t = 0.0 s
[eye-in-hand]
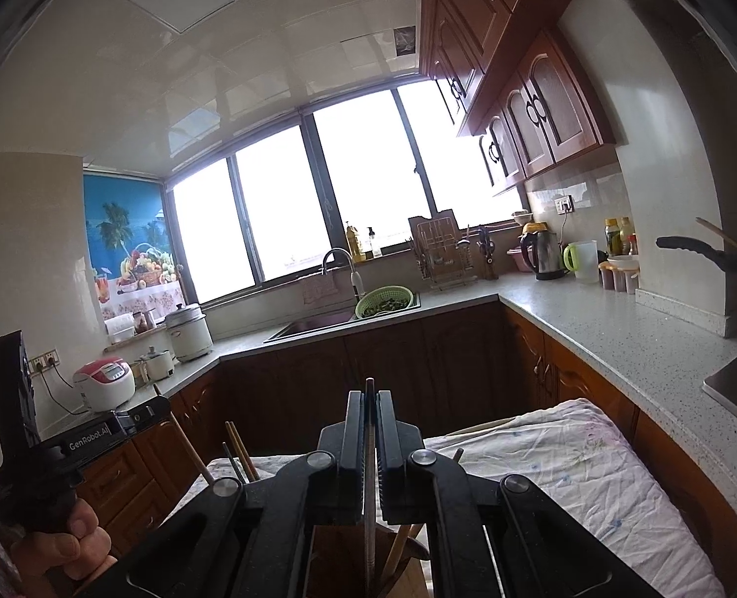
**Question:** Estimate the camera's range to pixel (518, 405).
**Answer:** 1127 mm

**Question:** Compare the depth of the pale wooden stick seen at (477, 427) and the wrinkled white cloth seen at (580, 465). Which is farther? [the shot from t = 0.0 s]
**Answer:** The pale wooden stick

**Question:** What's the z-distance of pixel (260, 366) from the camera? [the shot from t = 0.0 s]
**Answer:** 1426 mm

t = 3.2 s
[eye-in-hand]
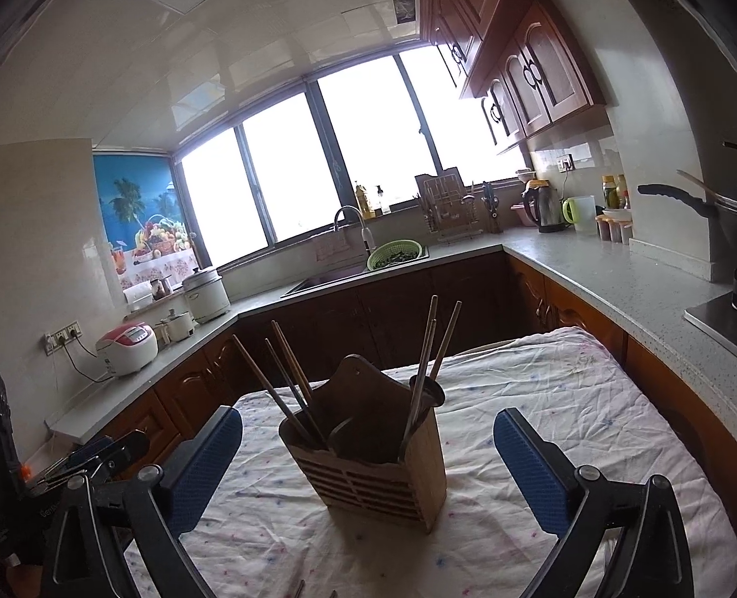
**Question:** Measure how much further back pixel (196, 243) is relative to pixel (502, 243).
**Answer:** 991 mm

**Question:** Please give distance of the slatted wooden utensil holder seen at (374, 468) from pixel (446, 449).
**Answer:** 168 mm

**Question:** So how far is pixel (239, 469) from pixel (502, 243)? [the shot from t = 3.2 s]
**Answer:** 1301 mm

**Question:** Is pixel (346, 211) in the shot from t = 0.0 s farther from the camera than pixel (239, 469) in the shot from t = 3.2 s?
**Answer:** Yes

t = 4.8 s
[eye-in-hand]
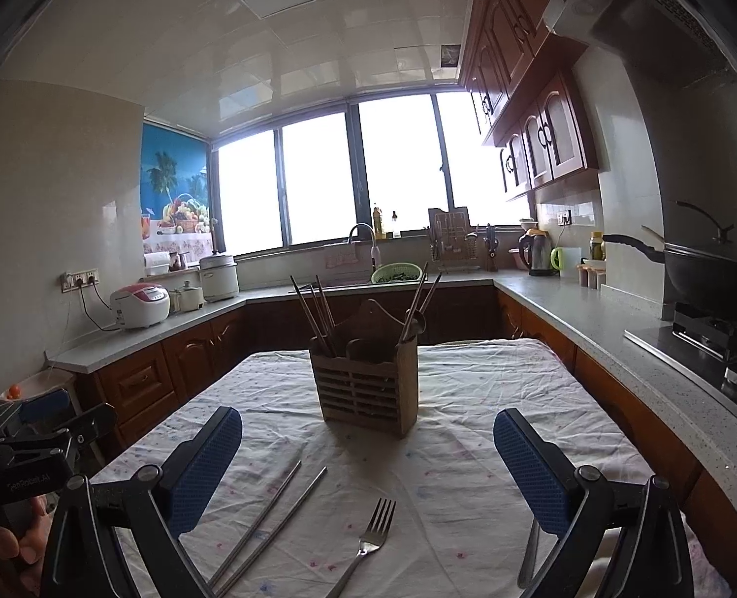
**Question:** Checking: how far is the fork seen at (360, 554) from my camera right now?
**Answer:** 204 mm

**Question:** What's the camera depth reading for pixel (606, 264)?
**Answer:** 826 mm

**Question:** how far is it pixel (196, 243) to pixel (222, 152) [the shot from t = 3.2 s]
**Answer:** 804 mm

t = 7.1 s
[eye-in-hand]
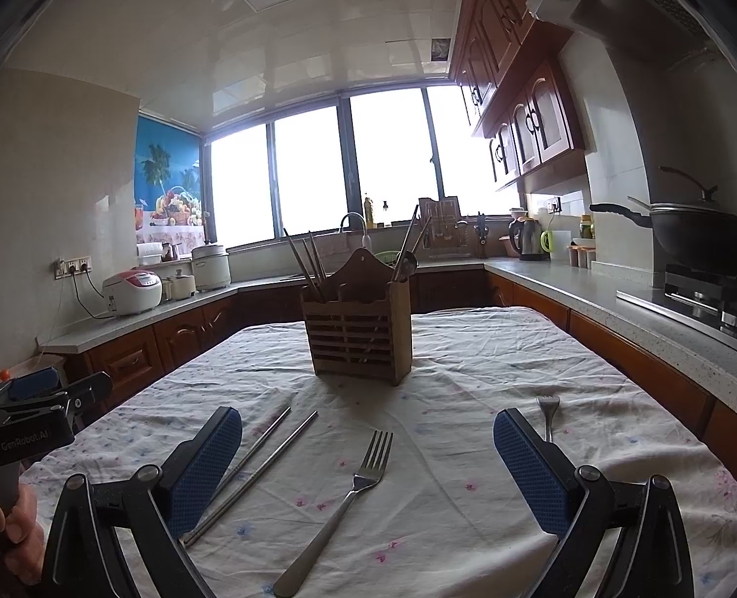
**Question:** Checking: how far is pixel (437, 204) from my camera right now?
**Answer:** 1818 mm

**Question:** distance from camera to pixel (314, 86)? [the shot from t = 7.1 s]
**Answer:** 1959 mm

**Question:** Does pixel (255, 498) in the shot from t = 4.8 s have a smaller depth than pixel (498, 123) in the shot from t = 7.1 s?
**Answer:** Yes

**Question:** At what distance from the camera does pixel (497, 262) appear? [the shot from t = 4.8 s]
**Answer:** 1820 mm

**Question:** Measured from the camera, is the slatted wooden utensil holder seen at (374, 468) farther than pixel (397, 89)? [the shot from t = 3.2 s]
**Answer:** No

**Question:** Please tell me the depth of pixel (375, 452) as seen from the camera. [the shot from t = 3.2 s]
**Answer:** 260 mm

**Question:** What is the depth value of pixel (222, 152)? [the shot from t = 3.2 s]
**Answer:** 2070 mm

